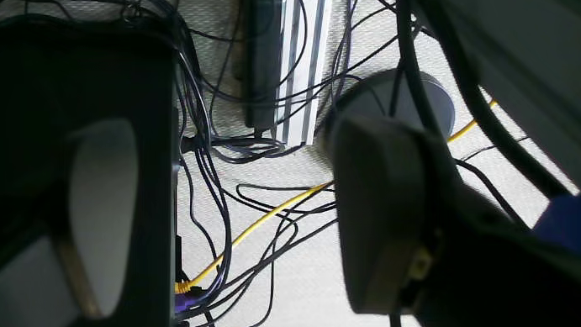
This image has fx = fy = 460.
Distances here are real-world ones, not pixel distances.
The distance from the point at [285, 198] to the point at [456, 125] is 0.324 metres.
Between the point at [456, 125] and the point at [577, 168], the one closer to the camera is the point at [577, 168].
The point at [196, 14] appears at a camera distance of 0.621 metres.
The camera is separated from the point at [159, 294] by 0.287 metres.
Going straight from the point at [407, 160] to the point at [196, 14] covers 0.590 metres.
